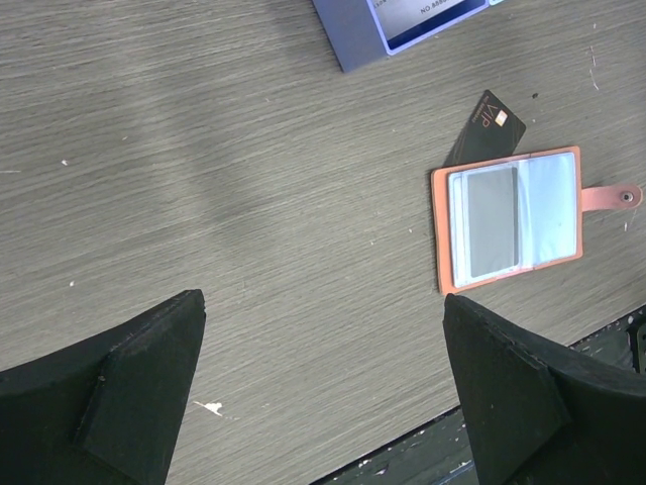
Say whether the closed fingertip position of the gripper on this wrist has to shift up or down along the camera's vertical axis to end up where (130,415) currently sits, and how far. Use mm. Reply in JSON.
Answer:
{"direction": "down", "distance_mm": 18}

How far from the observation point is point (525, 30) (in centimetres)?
35.3

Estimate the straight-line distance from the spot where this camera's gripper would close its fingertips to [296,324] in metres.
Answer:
0.182

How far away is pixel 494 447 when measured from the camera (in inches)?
4.00

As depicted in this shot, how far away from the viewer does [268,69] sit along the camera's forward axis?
289 millimetres

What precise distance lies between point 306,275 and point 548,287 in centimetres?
24.4

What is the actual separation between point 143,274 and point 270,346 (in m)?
0.102

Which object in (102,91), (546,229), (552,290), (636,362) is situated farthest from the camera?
(636,362)

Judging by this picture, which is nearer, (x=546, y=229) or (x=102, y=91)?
(x=102, y=91)

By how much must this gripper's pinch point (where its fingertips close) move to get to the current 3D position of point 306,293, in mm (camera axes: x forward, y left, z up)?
(175, 11, -19)

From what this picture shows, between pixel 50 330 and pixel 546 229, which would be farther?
pixel 546 229

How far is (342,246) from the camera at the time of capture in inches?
12.91

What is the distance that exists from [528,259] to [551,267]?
4.1 centimetres

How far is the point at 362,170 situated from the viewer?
12.74 inches

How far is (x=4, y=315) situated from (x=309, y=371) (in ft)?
0.663

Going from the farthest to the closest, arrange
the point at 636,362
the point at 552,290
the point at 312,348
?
the point at 636,362 → the point at 552,290 → the point at 312,348

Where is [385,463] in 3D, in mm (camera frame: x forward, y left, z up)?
(375, -54, -191)

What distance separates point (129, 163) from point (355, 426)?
26.4 cm

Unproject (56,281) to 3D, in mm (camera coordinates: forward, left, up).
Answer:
(265, 162, -24)

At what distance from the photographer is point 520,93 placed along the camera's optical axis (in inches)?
14.24

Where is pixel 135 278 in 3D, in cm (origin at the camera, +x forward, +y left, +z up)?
(28.1, 12.0, -2.3)

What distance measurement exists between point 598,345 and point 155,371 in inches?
18.87

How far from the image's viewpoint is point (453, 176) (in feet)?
1.117

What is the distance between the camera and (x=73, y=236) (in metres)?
0.265

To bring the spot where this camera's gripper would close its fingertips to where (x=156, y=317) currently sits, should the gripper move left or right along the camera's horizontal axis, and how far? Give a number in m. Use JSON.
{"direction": "left", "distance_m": 0.042}

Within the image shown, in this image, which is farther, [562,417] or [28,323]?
[28,323]

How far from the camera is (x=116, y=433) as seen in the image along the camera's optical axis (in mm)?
88
